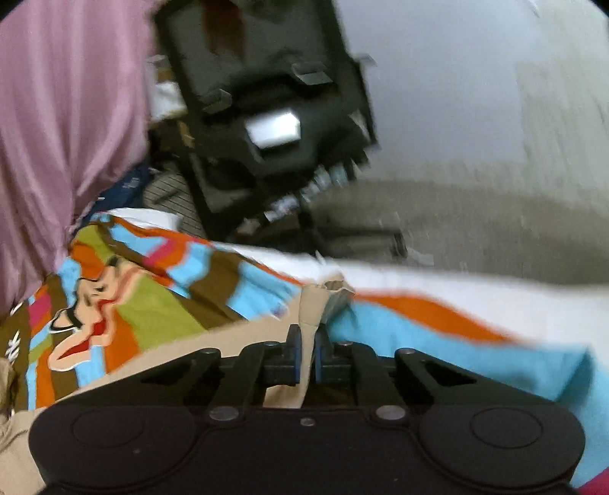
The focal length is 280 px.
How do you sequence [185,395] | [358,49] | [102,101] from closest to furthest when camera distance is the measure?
[185,395] → [102,101] → [358,49]

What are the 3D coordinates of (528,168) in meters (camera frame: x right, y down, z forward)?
(1.266, -0.545, 1.203)

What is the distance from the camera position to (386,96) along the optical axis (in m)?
1.420

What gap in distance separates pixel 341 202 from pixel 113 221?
126.0 centimetres

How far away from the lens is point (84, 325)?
42.6 cm

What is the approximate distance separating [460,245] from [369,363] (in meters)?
1.305

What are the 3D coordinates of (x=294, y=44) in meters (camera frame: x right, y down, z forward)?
(-0.034, -0.518, 0.528)

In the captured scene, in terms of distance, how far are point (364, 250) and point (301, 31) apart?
0.937 m

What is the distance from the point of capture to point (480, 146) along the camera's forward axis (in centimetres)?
130.6

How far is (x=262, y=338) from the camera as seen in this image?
10.43 inches

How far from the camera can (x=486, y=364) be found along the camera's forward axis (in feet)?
0.409

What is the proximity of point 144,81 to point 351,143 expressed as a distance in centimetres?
103.7

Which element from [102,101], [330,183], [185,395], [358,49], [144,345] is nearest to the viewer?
[185,395]

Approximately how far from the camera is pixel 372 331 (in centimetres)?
19.1

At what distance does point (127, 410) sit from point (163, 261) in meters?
0.387

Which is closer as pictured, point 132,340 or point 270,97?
point 132,340

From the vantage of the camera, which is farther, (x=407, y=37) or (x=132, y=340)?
(x=407, y=37)

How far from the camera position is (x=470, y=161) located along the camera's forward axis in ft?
4.566

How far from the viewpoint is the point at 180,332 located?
28.8 centimetres

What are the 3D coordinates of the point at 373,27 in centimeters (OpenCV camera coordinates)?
(37.0, -134.5, 118.3)

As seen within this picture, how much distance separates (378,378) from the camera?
0.074 m

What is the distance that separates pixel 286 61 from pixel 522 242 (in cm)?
126.4

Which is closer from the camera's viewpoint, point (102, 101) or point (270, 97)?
point (270, 97)
